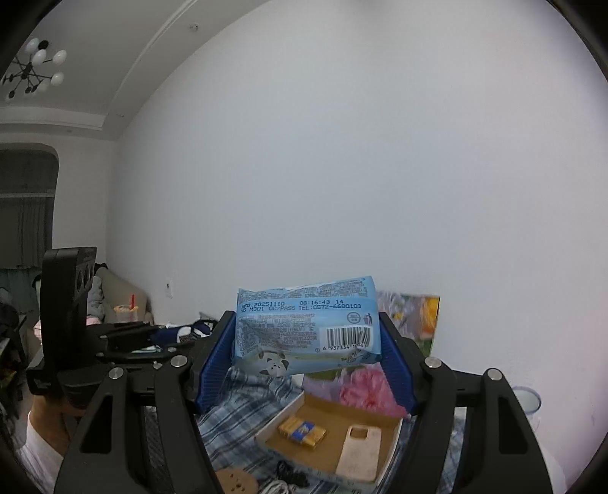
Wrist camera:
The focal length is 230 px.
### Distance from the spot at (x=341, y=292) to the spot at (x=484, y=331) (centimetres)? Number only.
50.3

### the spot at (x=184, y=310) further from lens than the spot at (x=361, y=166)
Yes.

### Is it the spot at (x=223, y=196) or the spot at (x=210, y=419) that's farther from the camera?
spot at (x=223, y=196)

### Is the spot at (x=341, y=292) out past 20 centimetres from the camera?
No.

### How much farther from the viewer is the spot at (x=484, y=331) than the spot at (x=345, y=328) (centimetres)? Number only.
29.3

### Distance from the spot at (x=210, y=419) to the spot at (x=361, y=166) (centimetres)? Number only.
69.1

